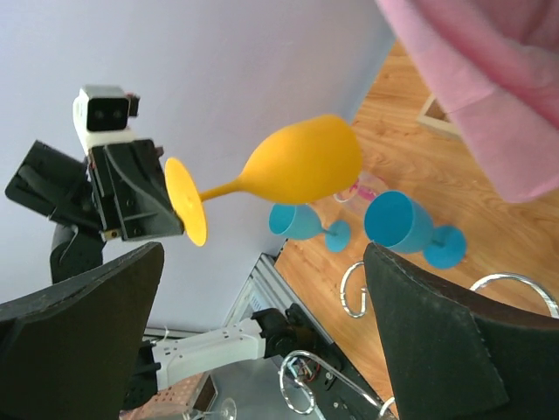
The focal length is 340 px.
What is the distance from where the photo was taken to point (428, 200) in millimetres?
621

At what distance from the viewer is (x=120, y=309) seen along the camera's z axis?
0.11 m

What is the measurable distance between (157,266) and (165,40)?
645mm

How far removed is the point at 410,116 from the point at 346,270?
1.151ft

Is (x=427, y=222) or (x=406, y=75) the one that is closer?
(x=427, y=222)

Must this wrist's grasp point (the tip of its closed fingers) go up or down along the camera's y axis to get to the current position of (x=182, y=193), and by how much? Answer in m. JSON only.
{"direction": "up", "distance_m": 0.031}

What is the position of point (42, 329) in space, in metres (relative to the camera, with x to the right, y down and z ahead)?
(-0.051, 0.026, 0.073)

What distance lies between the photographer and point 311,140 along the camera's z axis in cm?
30.7

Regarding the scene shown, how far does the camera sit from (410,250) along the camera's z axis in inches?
19.09

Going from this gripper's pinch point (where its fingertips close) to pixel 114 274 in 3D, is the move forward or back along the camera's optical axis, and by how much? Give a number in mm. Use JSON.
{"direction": "back", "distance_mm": 43}

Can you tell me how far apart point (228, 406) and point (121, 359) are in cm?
91.2

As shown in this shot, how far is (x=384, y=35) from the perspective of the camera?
0.86 metres

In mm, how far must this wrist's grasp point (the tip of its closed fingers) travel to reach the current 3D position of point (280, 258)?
772

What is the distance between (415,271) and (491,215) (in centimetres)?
51.2

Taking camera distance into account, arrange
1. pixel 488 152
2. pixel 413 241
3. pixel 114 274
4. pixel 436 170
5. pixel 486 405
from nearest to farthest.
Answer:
1. pixel 486 405
2. pixel 114 274
3. pixel 488 152
4. pixel 413 241
5. pixel 436 170

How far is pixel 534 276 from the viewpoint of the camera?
460mm

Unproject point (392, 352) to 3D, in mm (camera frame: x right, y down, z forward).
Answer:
(39, 49, 115)

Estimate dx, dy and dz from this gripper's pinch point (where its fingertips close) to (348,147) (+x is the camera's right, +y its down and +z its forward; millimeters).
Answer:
(73, -76, 171)

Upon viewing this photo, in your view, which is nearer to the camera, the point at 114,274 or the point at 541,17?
the point at 114,274

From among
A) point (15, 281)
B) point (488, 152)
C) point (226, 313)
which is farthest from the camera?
point (226, 313)

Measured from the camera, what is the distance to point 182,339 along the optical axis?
0.60m

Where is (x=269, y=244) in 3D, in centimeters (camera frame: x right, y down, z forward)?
(-2.2, 10.5, 97.7)

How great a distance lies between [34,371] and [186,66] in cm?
71.6

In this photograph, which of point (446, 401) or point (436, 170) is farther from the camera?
point (436, 170)

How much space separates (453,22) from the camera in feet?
0.73

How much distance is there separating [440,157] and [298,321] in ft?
1.50

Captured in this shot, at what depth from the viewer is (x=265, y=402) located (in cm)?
78.9
